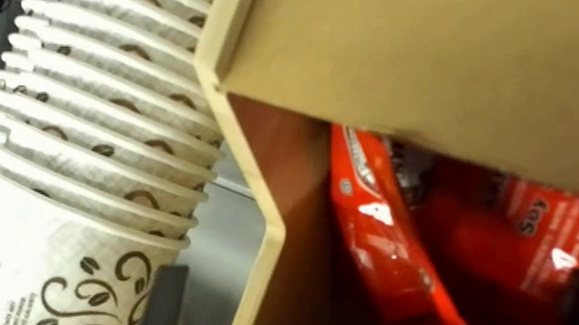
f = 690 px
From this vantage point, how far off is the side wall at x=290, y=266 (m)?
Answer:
0.217 m
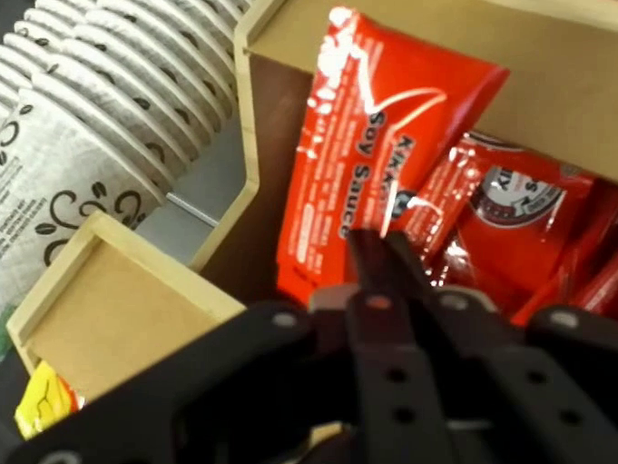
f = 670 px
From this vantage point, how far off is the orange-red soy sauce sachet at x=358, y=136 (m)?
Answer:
0.163 m
